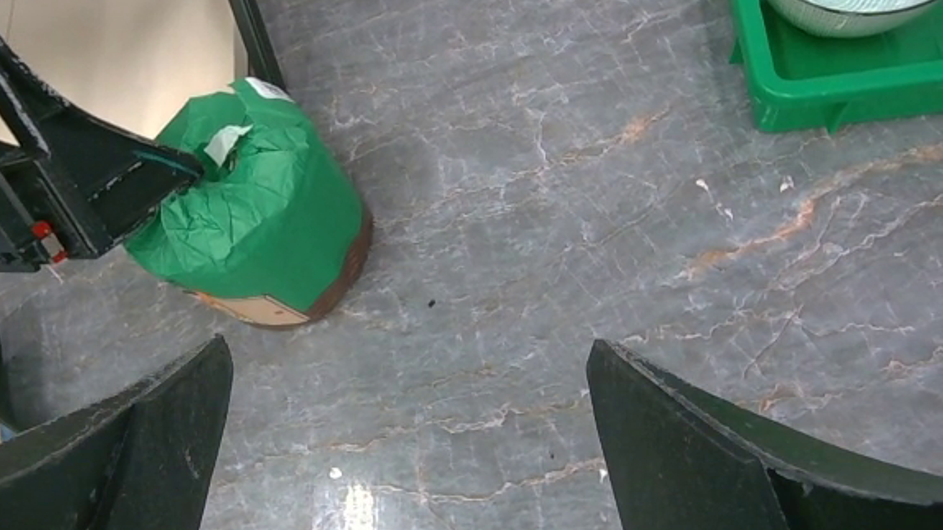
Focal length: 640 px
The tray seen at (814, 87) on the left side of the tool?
Nope
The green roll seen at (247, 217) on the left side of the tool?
Yep
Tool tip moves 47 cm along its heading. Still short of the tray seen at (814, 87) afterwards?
Nope
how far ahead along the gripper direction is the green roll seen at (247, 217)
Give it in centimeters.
Roughly 15.1 cm
